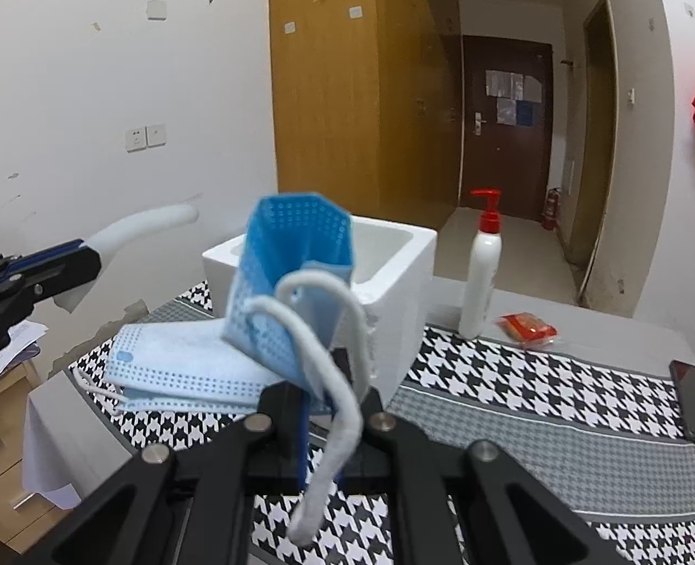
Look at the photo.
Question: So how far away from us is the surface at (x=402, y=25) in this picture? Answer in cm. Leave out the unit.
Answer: 136.1

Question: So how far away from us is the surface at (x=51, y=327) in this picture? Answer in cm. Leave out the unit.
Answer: 79.1

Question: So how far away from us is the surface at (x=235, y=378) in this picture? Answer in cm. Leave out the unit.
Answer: 12.4

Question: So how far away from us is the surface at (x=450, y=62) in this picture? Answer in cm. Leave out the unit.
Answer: 245.4

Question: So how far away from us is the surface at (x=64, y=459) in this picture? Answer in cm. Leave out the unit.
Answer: 22.2

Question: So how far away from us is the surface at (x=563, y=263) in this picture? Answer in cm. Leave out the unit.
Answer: 242.6

